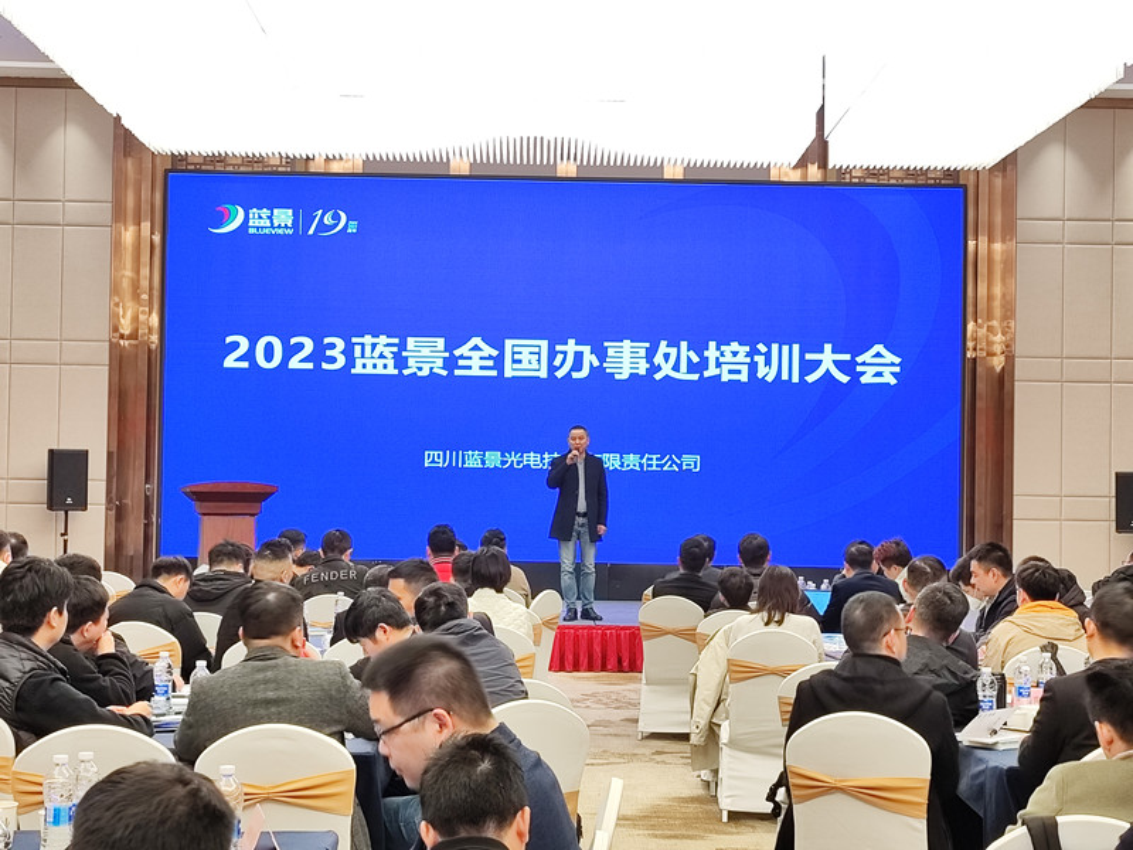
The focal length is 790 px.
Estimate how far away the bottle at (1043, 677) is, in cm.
300.0
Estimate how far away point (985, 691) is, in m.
2.698
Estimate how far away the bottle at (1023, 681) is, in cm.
298.0
